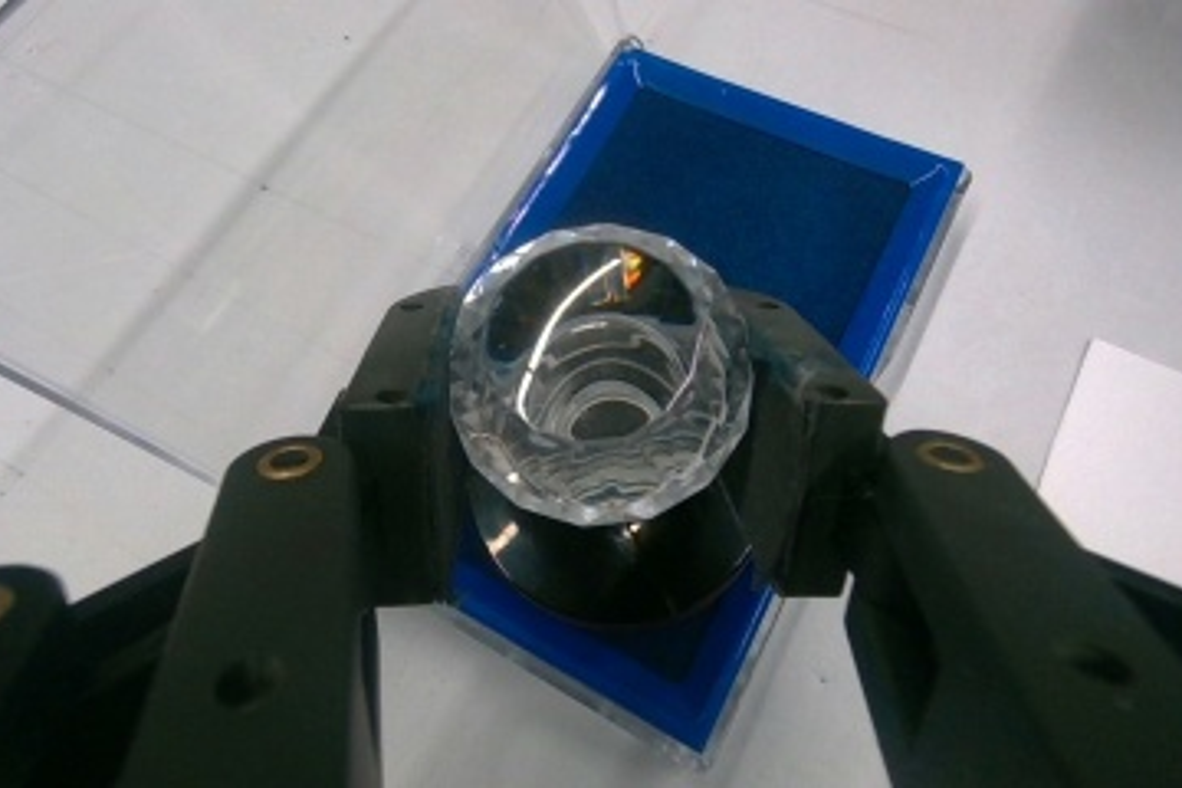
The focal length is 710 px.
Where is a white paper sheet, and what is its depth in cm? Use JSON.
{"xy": [1144, 464], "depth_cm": 14.3}
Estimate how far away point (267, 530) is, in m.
0.07
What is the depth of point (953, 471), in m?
0.07
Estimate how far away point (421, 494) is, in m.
0.08
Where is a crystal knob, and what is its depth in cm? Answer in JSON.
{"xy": [599, 336], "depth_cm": 10.5}
